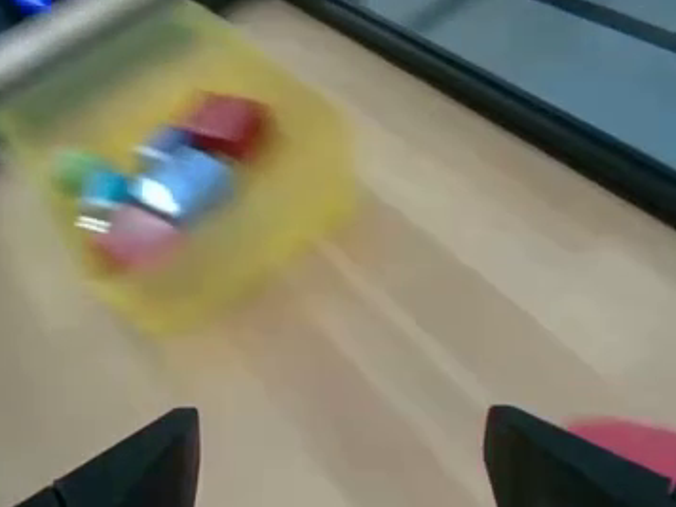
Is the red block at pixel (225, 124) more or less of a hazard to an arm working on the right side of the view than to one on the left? less
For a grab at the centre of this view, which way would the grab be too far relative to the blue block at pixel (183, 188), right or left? right
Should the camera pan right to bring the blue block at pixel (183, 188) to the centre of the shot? no
